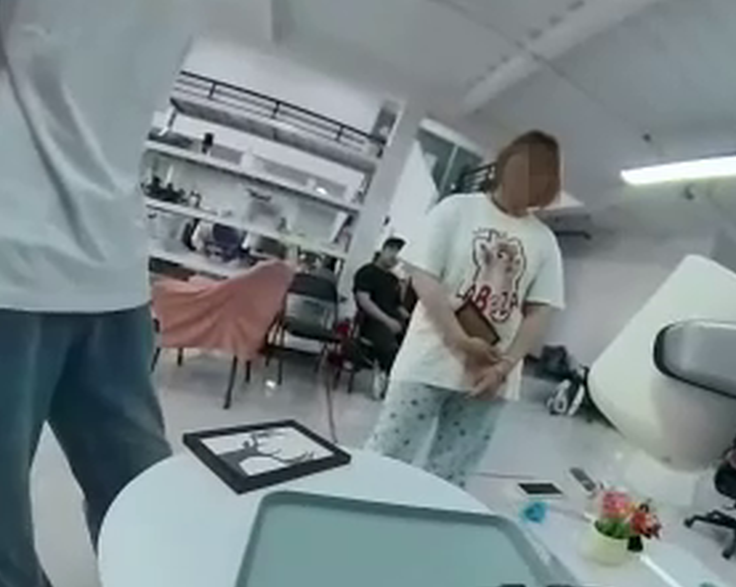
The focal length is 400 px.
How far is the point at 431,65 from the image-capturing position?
3.626 m

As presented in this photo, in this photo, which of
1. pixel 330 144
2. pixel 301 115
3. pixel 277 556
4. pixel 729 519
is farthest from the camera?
pixel 301 115

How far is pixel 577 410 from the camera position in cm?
444.4

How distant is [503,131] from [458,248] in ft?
11.921

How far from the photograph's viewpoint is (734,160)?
1.965 m

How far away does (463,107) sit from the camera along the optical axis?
13.097 ft

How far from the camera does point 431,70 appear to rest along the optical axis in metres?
3.714

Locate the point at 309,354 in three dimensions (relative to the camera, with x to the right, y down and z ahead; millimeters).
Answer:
(-540, 540, 3837)

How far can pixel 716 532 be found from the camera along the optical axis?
1.623m

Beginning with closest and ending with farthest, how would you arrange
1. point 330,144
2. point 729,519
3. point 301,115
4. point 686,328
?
point 686,328, point 729,519, point 330,144, point 301,115

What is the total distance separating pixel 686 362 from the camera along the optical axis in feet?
0.413

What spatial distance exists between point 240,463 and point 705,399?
1.836 feet

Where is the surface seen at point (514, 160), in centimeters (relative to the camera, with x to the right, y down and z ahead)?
(40.6, -41.4, 116.8)

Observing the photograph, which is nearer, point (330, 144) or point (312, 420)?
point (312, 420)

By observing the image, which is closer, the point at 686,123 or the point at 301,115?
the point at 686,123

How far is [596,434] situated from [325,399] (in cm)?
294.5

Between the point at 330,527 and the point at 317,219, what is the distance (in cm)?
363.1

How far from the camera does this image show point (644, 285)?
4.492 meters

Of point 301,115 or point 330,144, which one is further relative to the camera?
point 301,115

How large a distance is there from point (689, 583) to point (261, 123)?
4268mm

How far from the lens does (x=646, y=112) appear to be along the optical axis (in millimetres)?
2663

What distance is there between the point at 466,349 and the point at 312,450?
2.074 feet

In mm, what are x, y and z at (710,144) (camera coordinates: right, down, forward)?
(2575, -1418, 2485)
